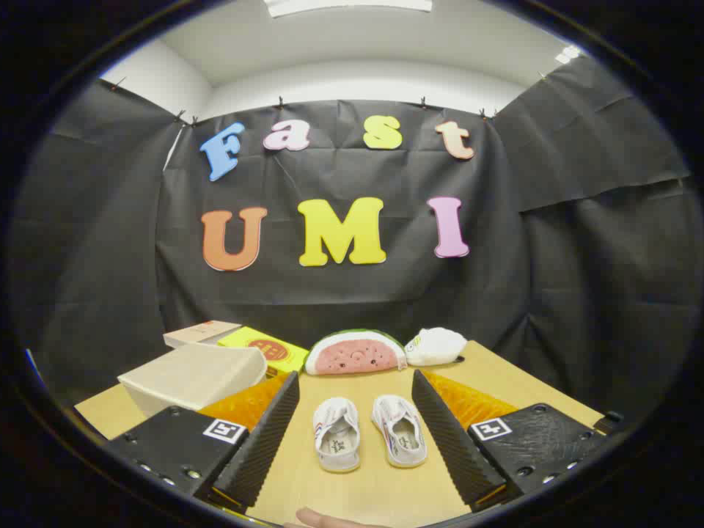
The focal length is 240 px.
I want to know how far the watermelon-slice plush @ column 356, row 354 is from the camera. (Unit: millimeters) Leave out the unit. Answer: 608
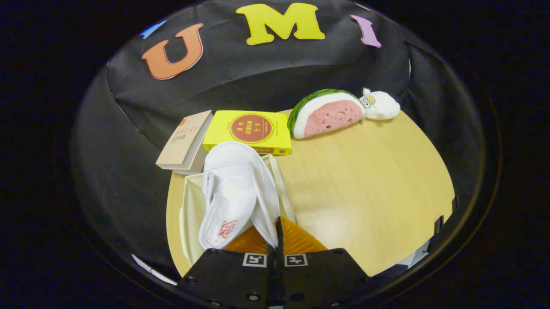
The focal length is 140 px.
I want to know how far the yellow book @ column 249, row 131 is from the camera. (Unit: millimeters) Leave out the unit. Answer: 410
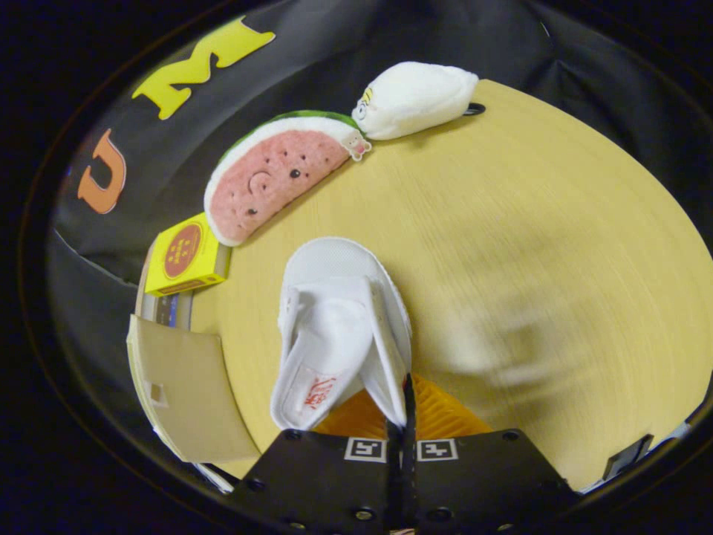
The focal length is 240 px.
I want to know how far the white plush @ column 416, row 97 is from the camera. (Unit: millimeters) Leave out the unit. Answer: 222
